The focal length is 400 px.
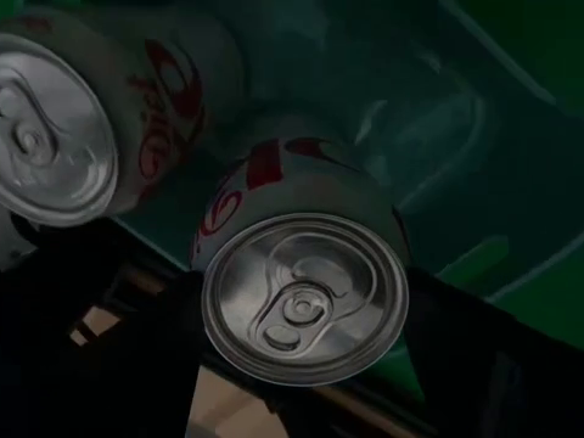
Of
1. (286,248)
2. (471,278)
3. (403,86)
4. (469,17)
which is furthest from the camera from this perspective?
(471,278)

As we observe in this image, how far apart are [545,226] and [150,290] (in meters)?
0.263

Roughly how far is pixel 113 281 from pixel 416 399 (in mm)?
252

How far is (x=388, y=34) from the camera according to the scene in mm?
192

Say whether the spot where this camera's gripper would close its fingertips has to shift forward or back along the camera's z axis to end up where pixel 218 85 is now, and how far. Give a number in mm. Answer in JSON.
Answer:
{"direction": "forward", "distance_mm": 50}

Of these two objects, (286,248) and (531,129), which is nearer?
(286,248)

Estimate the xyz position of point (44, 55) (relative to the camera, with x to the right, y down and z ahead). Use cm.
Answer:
(-6.3, -4.2, 9.5)

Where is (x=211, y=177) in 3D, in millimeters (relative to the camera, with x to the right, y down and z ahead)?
(-47, -24, 224)

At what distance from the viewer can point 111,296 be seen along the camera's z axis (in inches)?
11.58

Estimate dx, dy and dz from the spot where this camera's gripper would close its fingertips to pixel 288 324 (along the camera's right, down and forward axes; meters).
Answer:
(-0.001, 0.007, -0.006)

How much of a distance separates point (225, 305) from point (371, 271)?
0.126 feet

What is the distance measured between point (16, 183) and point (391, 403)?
30.4 cm

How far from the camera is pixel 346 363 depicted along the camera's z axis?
10.8 centimetres

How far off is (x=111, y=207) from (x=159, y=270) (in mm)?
180

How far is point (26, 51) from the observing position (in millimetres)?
95

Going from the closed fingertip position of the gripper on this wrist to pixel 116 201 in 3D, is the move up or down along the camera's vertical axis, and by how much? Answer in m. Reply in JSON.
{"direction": "up", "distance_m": 0.025}

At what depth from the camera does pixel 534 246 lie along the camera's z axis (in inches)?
9.38

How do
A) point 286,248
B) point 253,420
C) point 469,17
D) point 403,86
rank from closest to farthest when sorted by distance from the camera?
point 286,248
point 469,17
point 403,86
point 253,420

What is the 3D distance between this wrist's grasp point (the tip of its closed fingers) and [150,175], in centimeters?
5.5

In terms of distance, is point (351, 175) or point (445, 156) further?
point (445, 156)

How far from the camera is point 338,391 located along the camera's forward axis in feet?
1.032

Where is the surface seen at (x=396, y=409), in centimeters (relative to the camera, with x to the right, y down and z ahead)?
(8.2, 15.2, 31.9)

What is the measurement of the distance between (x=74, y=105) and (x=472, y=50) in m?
0.176

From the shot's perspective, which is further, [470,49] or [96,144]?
[470,49]

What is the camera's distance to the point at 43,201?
11.3 centimetres

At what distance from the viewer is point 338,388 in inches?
12.38

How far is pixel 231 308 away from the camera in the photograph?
0.103m
